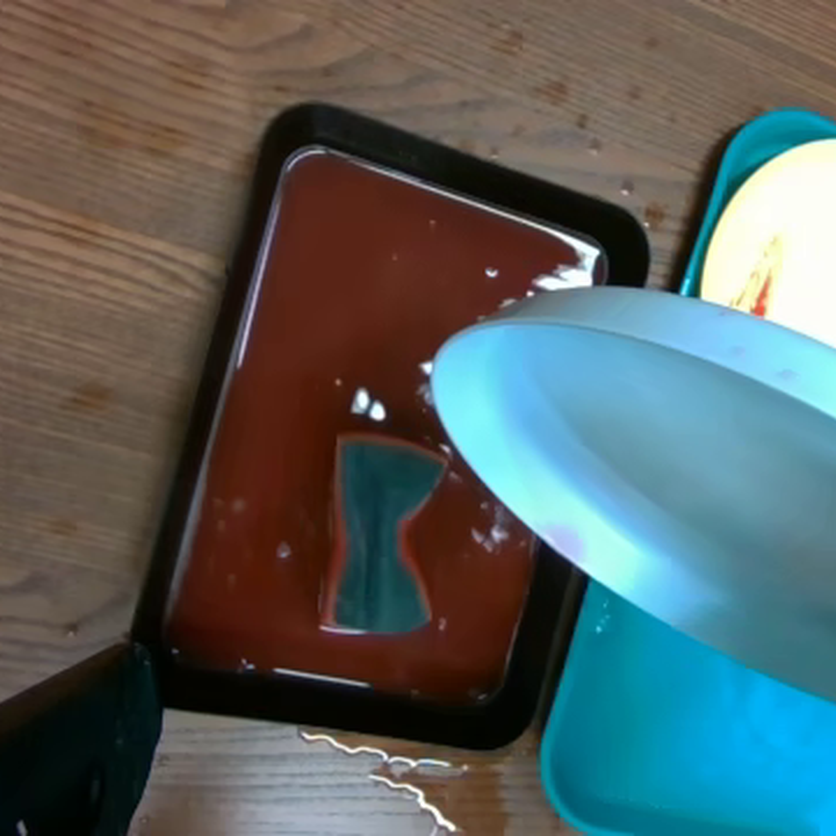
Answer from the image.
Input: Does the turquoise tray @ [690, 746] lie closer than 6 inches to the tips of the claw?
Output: Nope
